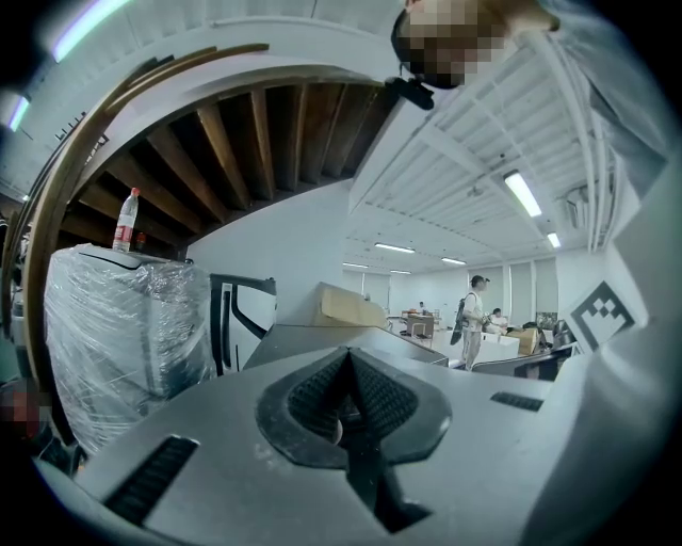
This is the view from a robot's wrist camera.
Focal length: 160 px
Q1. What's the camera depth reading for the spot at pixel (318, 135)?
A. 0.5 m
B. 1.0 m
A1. B

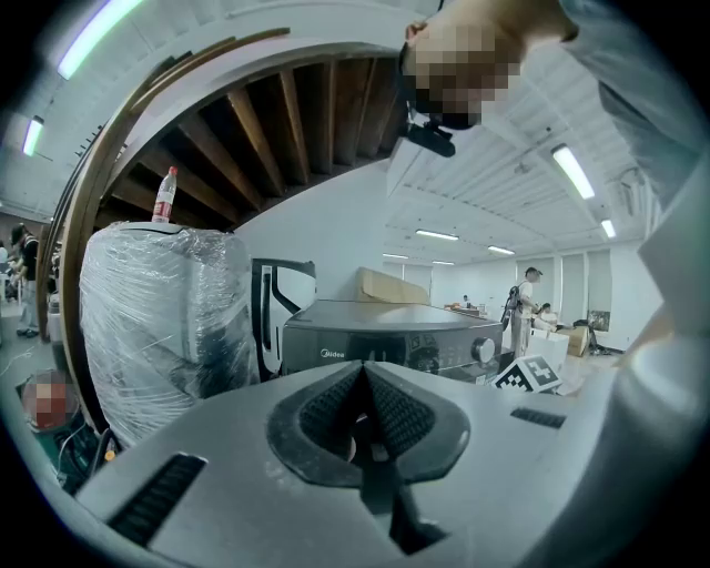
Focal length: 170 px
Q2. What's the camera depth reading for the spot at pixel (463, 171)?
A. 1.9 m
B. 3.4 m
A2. A

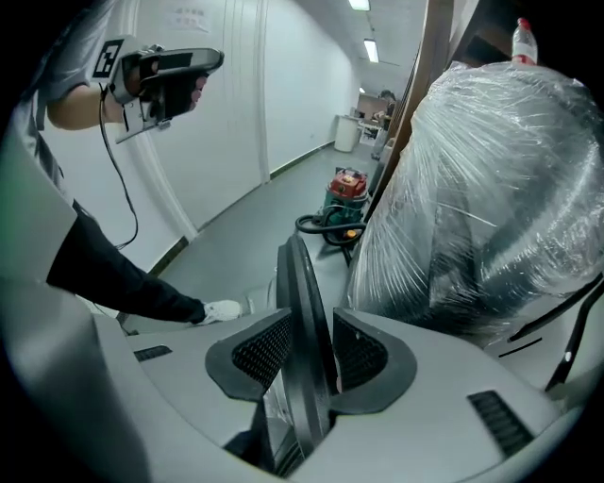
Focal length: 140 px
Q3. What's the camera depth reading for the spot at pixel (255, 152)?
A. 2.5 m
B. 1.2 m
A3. B

